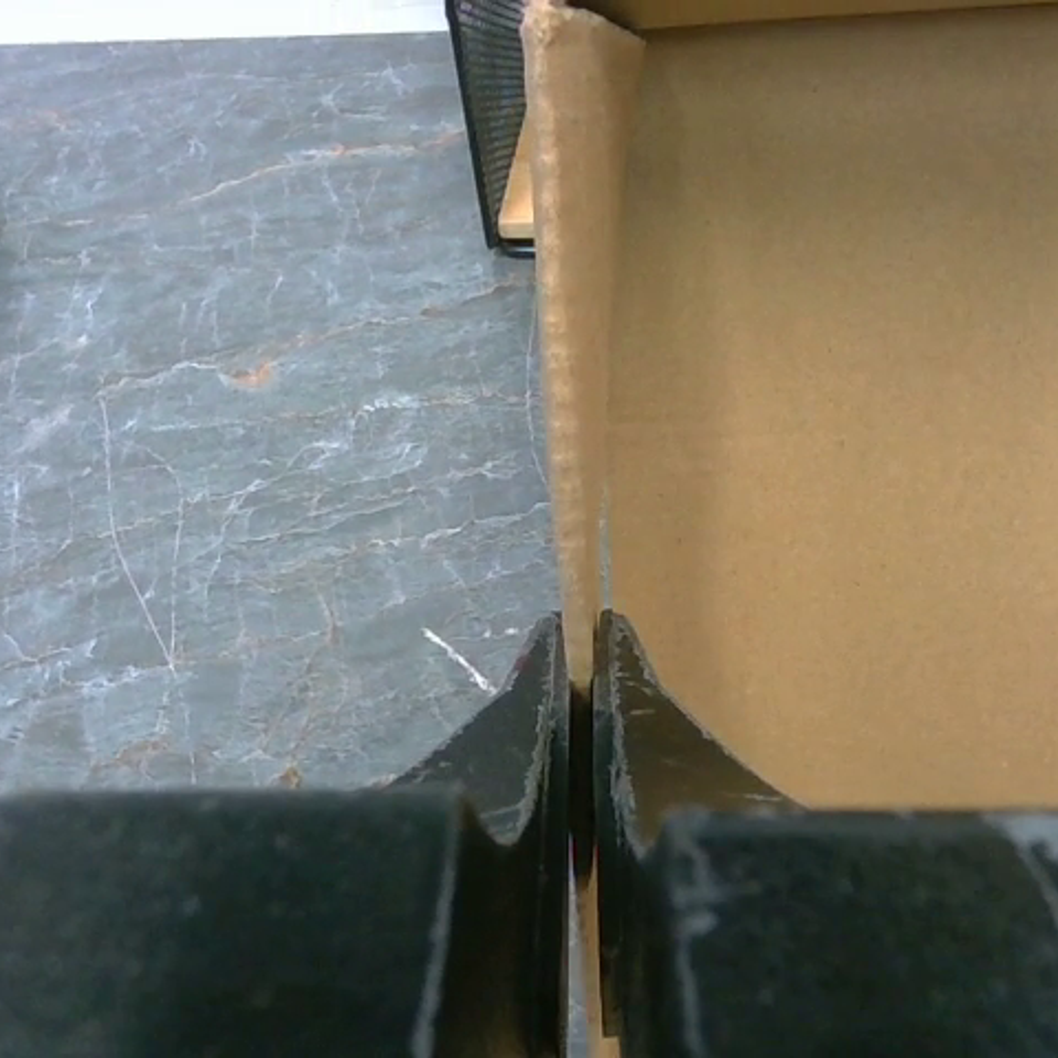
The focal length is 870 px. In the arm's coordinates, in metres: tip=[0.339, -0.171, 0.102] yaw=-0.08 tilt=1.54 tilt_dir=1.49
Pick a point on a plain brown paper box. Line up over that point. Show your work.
Plain brown paper box: at (918, 296)
Spot straight below the gripper: (609, 821)
Error right in the picture ≈ 0.065 m
Error up in the picture ≈ 0.063 m
Picture right, in the arm's axes = (cos(yaw), sin(yaw)) = (cos(-0.08), sin(-0.08)) = (0.997, -0.080)
Picture up, in the arm's axes = (-sin(yaw), cos(yaw)) = (0.080, 0.997)
Move = error right × picture right + error up × picture up = 0.065 × (0.997, -0.080) + 0.063 × (0.080, 0.997) = (0.070, 0.058) m
Target = tip + move = (0.339, -0.171) + (0.070, 0.058) = (0.409, -0.113) m
Distance to move = √(0.070² + 0.058²) = 0.091 m
Already lined up (within 0.02 m)? 0.091 ≥ 0.02, so no
